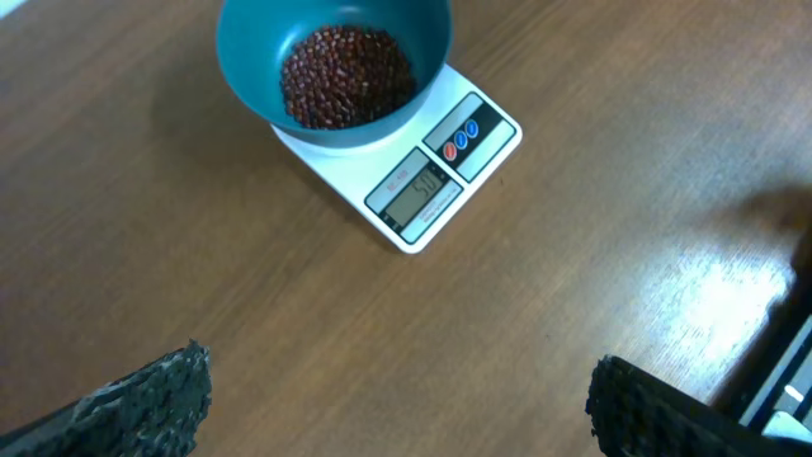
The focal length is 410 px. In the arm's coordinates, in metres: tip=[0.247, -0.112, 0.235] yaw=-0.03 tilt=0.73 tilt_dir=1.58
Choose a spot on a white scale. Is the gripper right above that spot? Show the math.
White scale: at (407, 178)
Where the gripper would land: (416, 354)
Gap right in the picture ≈ -0.007 m
Gap up in the picture ≈ 0.143 m
Picture right, in the arm's axes = (cos(yaw), sin(yaw)) = (cos(-0.03), sin(-0.03)) = (1.000, -0.030)
Picture up, in the arm's axes = (-sin(yaw), cos(yaw)) = (0.030, 1.000)
Move = gap right · picture right + gap up · picture up = -0.007 · (1.000, -0.030) + 0.143 · (0.030, 1.000) = (-0.003, 0.143) m
New position = tip + move = (0.247, -0.112) + (-0.003, 0.143) = (0.244, 0.031) m
Length of the move = √((-0.003)² + 0.143²) = 0.143 m
Lined up (within 0.02 m)? 0.143 ≥ 0.02, so no
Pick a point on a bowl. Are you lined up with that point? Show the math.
Bowl: at (263, 26)
Where the gripper would land: (416, 354)
Gap right in the picture ≈ -0.123 m
Gap up in the picture ≈ 0.254 m
Picture right, in the arm's axes = (cos(yaw), sin(yaw)) = (cos(-0.03), sin(-0.03)) = (1.000, -0.030)
Picture up, in the arm's axes = (-sin(yaw), cos(yaw)) = (0.030, 1.000)
Move = gap right · picture right + gap up · picture up = -0.123 · (1.000, -0.030) + 0.254 · (0.030, 1.000) = (-0.115, 0.258) m
New position = tip + move = (0.247, -0.112) + (-0.115, 0.258) = (0.132, 0.146) m
Length of the move = √((-0.115)² + 0.258²) = 0.282 m
Lined up (within 0.02 m)? 0.282 ≥ 0.02, so no
